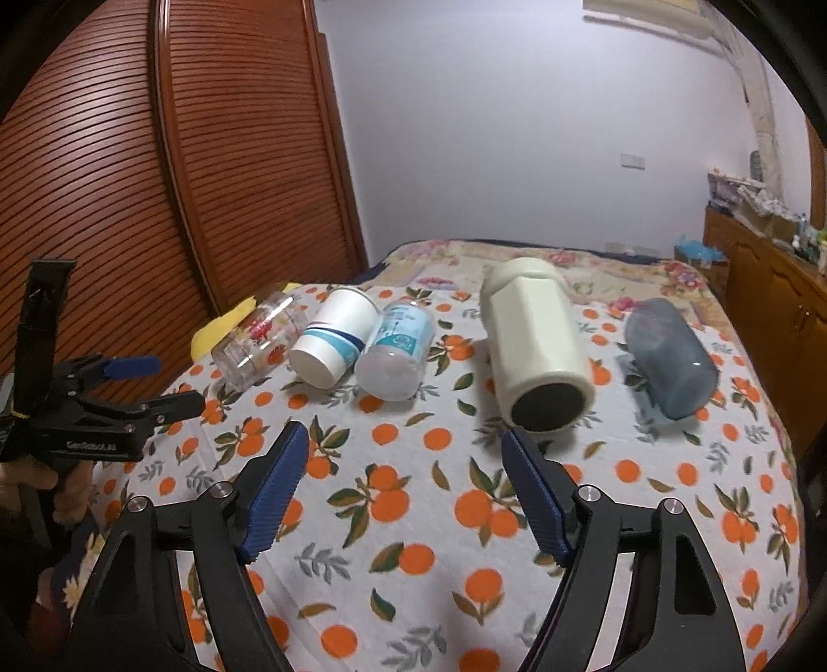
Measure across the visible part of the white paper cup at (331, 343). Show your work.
True size ≈ 10.3 cm
Edge pixels: (305, 381), (366, 294)
Apparent size = √((366 − 305)² + (381 − 294)²) = 106 px
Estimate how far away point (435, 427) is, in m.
0.242
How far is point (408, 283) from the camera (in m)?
1.052
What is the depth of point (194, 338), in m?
0.580
